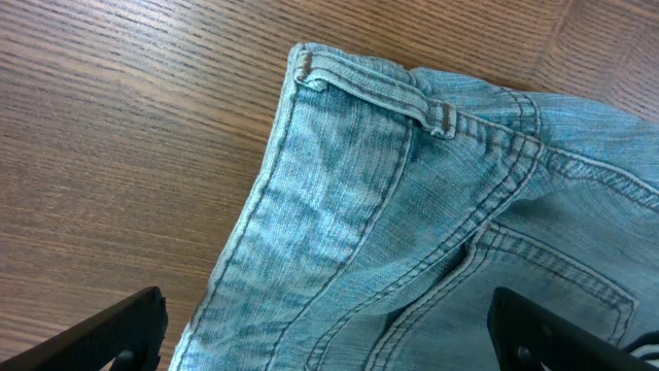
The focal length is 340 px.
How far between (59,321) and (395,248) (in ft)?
0.571

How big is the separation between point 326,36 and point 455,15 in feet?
0.174

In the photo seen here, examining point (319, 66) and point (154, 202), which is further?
point (154, 202)

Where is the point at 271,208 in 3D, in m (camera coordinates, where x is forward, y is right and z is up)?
(0.124, -0.022, -0.008)

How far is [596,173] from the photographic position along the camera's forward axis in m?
0.140

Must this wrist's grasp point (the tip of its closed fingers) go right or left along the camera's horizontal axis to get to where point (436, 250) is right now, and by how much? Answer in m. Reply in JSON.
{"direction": "right", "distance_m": 0.044}

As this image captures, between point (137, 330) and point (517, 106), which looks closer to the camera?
point (137, 330)

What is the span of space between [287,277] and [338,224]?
0.030 meters

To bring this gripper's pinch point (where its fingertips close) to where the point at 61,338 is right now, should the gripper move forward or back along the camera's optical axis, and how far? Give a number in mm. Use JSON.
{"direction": "back", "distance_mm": 31}

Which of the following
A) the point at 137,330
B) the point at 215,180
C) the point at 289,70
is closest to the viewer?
the point at 137,330

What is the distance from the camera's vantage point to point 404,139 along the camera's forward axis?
0.378 feet

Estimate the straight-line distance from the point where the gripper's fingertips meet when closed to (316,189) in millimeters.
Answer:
40

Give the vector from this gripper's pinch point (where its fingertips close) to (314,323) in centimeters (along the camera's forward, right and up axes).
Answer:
(5.2, -0.6, -2.7)

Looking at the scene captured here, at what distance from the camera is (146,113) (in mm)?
138

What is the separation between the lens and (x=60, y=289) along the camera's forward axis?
0.163 m

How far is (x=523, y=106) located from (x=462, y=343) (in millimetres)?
120

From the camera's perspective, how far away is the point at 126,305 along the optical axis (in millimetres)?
79

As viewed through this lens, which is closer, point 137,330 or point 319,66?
point 137,330

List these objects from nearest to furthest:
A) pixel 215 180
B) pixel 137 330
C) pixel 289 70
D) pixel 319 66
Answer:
1. pixel 137 330
2. pixel 319 66
3. pixel 289 70
4. pixel 215 180

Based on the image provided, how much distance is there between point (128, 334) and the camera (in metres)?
0.078

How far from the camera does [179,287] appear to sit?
0.550 feet

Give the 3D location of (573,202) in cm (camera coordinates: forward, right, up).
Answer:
(14.6, 10.6, -0.7)

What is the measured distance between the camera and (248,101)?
14.0 cm

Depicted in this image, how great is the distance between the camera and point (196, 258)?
163mm

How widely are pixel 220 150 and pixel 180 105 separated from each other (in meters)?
0.024

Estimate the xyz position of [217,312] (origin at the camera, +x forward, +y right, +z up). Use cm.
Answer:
(13.5, -4.6, -5.1)
